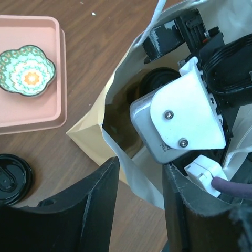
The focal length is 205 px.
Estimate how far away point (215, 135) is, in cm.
12.5
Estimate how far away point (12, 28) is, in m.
0.418
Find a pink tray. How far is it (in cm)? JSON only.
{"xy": [27, 118], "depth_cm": 38.5}
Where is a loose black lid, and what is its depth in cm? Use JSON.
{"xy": [3, 179], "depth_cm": 34.9}
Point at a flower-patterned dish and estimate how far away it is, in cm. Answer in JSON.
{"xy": [25, 71], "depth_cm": 39.4}
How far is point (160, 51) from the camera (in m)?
0.164
